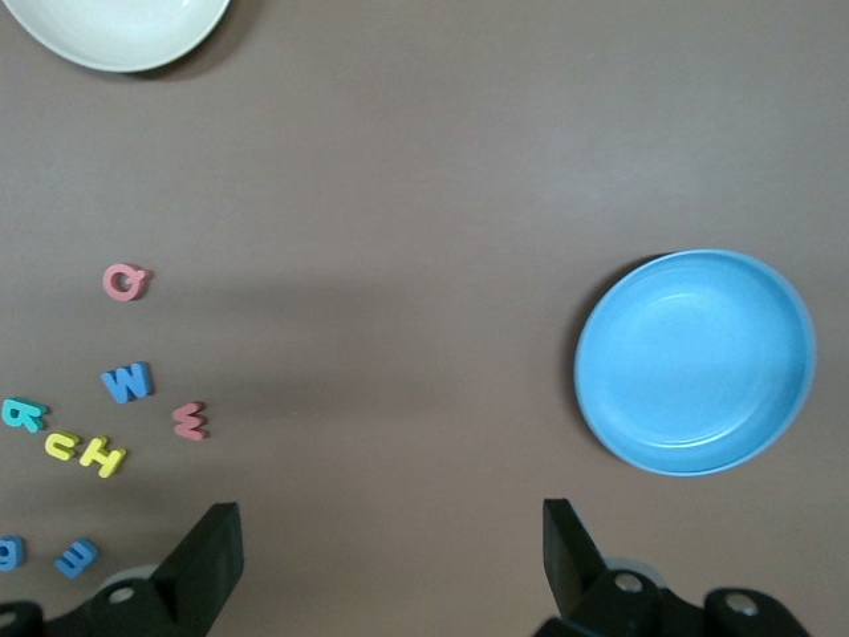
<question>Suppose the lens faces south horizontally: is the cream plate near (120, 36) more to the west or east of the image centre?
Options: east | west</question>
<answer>east</answer>
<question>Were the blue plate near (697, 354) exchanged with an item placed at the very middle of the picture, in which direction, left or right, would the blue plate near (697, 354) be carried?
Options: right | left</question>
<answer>left</answer>
